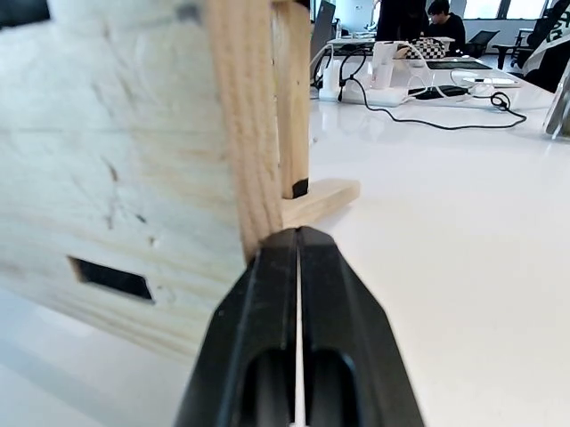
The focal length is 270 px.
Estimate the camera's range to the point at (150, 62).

7.4 centimetres

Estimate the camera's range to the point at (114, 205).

9.5 centimetres

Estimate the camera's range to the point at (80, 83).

8.2 centimetres

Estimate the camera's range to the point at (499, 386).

13.9 centimetres

